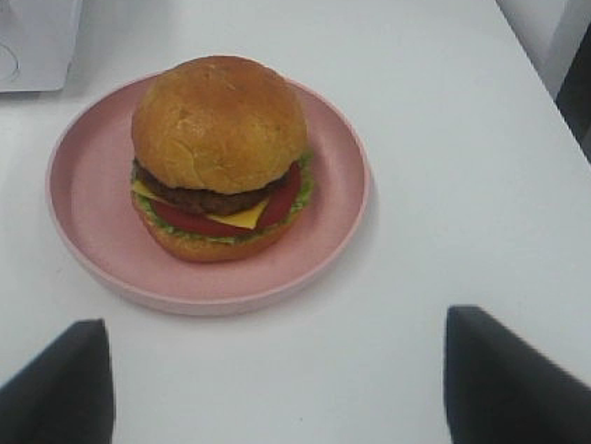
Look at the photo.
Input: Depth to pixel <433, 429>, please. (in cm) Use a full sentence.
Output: Pixel <433, 429> has a depth from the camera of 37.7 cm.
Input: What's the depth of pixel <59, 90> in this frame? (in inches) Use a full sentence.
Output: Measured from the camera, pixel <59, 90> is 20.7 in away.
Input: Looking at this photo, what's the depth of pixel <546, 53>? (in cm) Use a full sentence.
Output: Relative to the camera, pixel <546, 53> sits at a depth of 58.7 cm.
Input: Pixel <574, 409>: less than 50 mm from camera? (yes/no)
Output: No
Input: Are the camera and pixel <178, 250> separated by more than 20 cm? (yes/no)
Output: Yes
